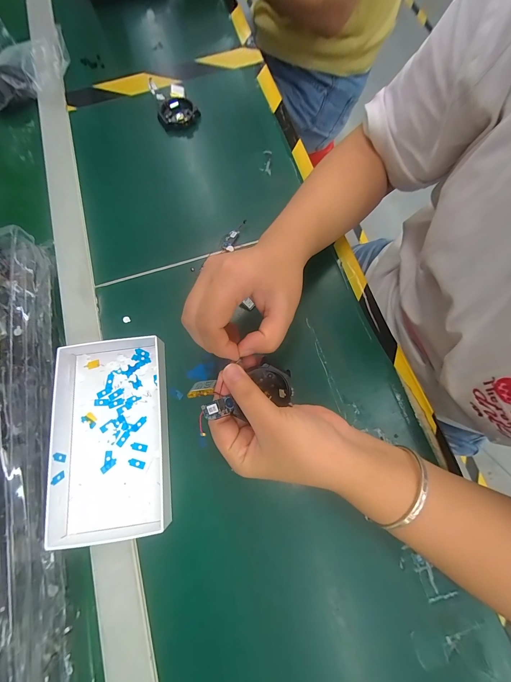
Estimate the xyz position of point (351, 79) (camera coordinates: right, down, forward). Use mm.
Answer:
(206, -565, 598)

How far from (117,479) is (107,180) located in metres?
0.43

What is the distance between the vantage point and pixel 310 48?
0.55 m

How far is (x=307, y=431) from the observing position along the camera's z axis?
0.19m

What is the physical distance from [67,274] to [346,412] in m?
0.35

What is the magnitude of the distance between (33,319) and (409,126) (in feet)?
1.36

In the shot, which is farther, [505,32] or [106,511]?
[106,511]

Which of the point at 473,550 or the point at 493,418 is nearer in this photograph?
the point at 473,550

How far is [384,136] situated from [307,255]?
146mm

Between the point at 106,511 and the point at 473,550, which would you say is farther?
the point at 106,511

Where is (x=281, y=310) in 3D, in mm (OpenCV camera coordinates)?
(19, -23, 208)

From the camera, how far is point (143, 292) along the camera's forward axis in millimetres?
317

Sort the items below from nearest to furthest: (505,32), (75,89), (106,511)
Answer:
(505,32) < (106,511) < (75,89)

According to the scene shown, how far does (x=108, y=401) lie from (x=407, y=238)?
398 mm

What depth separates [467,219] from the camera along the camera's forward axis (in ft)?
0.71

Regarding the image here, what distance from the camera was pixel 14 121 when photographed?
0.42m

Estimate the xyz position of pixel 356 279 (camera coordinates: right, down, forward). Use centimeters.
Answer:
(11.4, -7.0, 31.4)

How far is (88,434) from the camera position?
10.79 inches

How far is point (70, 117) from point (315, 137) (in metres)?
0.54

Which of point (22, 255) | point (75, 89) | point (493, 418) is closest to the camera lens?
point (493, 418)

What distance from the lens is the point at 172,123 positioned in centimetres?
38.3

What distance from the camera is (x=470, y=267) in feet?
0.73

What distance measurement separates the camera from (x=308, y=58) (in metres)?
0.57
